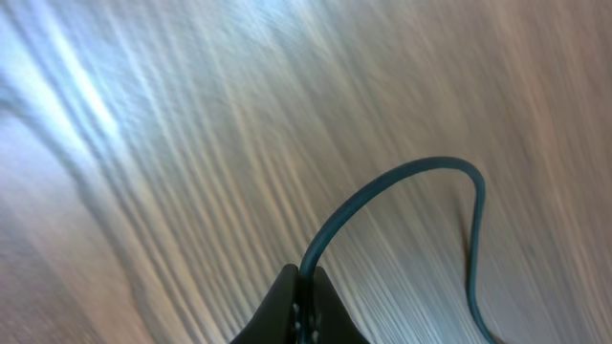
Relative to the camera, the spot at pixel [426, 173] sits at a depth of 17 cm.
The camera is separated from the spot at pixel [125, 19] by 15 cm.
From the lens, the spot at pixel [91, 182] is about 17 cm away.
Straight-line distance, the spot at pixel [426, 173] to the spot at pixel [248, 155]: 10 cm.
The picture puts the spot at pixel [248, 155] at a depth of 17 cm.
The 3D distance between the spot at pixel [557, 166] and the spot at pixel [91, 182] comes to 26 cm.
